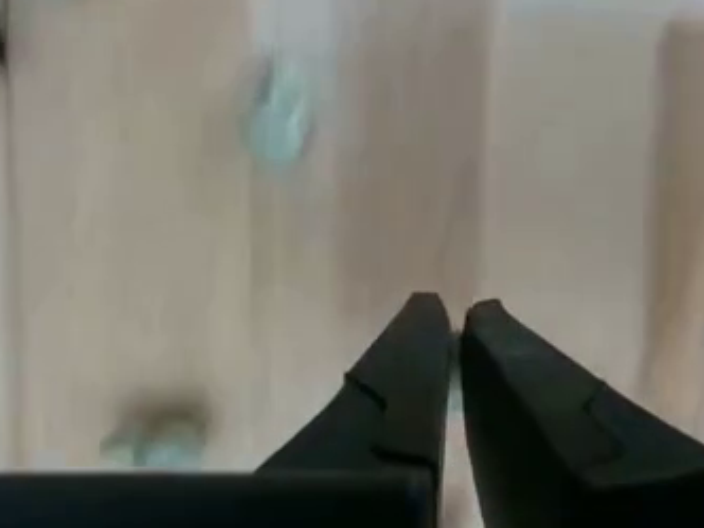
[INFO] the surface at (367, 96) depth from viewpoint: 5 inches
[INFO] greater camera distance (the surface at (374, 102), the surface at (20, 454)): The surface at (20, 454)
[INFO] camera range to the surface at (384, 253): 5 inches
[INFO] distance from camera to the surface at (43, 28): 5 inches
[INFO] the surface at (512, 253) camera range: 5 inches
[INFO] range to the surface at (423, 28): 5 inches
